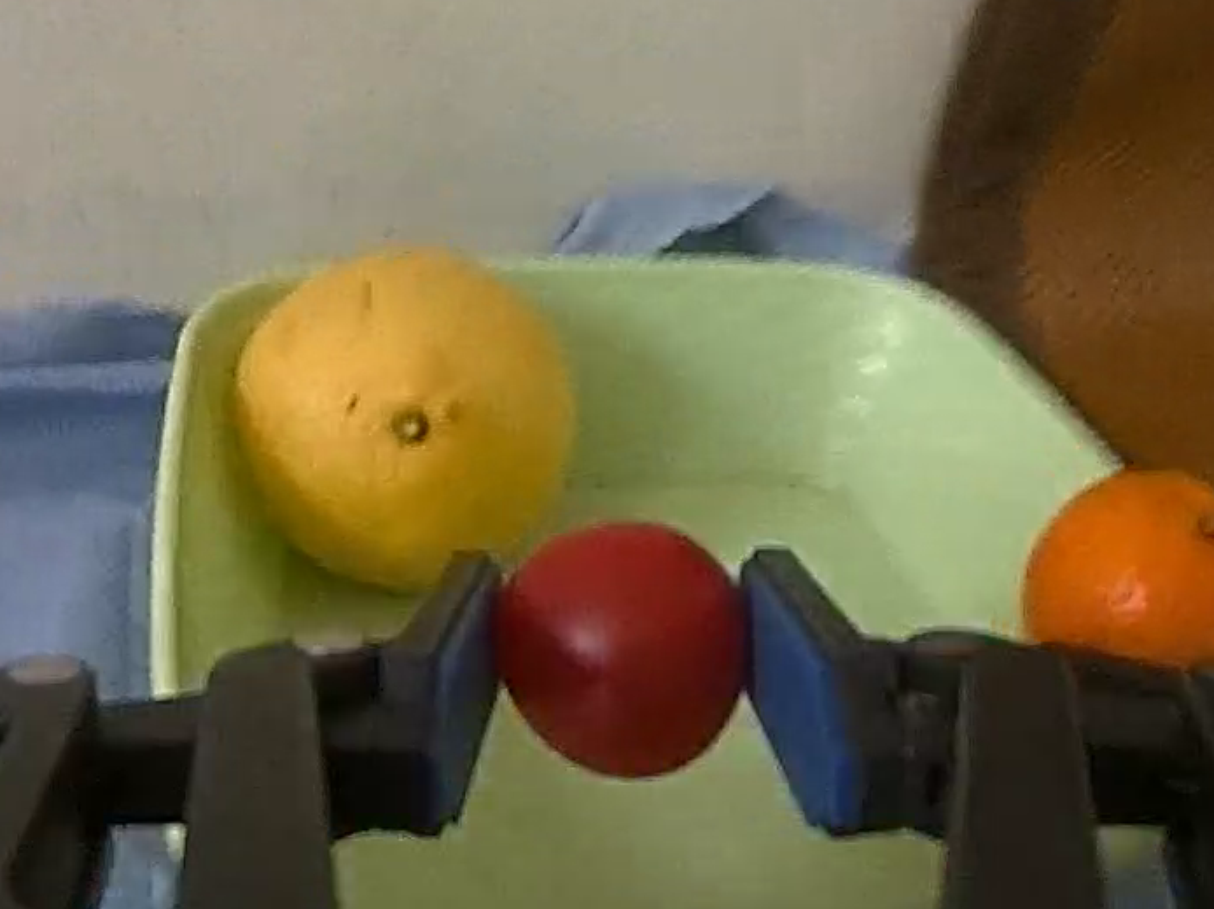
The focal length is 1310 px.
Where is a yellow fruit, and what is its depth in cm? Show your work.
Location: (408, 416)
Edge pixels: (258, 487), (556, 344)
Size in pixels = sqrt((556 - 258)**2 + (487 - 344)**2) = 331 px
Physical size ~ 6.1 cm
Depth = focal length * physical size / size in pixels = 1310 * 6.1 / 331 = 24.1 cm
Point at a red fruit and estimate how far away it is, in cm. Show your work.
Location: (621, 628)
Edge pixels: (620, 523), (620, 777)
Size in pixels = 777 - 523 = 254 px
Physical size ~ 2.8 cm
Depth = focal length * physical size / size in pixels = 1310 * 2.8 / 254 = 14.4 cm
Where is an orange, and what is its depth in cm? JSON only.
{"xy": [1155, 565], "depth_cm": 16.8}
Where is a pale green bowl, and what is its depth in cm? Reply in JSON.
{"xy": [835, 416], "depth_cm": 30.1}
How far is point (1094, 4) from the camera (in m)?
0.326
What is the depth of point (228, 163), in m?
0.292
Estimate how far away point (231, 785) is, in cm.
7.8
